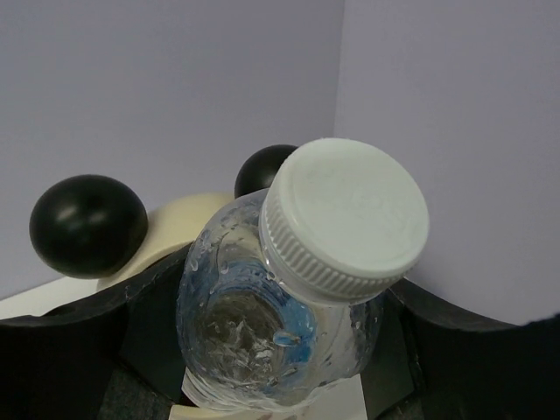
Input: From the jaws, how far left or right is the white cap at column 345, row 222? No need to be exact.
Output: Right 0.02 meters
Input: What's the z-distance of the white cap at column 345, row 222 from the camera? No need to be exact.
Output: 0.07 meters
